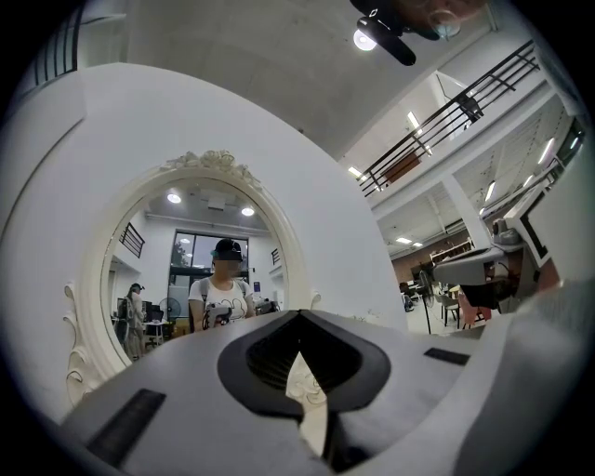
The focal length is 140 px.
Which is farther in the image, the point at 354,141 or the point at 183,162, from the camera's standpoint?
the point at 354,141

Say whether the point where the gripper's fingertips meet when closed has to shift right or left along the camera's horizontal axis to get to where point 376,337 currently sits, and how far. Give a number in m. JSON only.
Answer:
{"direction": "right", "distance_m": 0.031}

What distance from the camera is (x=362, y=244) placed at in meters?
0.723

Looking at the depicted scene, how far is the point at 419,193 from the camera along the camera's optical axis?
2.129m

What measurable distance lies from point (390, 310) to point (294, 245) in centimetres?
67.0

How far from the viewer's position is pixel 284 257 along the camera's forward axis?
39.2 cm

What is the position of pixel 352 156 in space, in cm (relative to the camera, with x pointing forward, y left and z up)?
(428.2, -187.0, 280.4)

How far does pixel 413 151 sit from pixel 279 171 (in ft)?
11.896

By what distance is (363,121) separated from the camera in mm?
3035

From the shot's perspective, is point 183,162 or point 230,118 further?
point 230,118

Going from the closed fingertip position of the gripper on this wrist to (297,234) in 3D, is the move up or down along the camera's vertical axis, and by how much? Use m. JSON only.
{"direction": "up", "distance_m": 0.063}

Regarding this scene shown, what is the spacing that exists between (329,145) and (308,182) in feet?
14.765

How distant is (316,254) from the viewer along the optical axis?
1.607 feet

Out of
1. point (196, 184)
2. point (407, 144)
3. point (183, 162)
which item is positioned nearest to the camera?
point (183, 162)

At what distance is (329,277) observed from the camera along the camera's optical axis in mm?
475

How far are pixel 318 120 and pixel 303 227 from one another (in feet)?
14.709

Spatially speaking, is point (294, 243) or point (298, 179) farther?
point (298, 179)

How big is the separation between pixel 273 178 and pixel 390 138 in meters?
5.111

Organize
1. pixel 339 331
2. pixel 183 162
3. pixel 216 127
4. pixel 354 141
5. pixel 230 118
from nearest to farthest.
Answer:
pixel 339 331, pixel 183 162, pixel 216 127, pixel 230 118, pixel 354 141

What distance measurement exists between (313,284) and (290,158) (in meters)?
0.656

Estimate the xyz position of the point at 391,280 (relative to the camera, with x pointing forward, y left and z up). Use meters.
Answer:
(0.782, -0.596, -0.274)

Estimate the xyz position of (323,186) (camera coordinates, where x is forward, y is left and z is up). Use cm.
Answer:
(77.6, -14.6, 29.6)

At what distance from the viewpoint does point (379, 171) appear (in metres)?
3.100

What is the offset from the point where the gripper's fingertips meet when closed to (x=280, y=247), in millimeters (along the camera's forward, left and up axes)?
(289, 61, 24)

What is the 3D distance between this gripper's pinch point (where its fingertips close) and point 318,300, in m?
0.291

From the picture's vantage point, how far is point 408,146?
2383mm

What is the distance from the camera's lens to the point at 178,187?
323mm
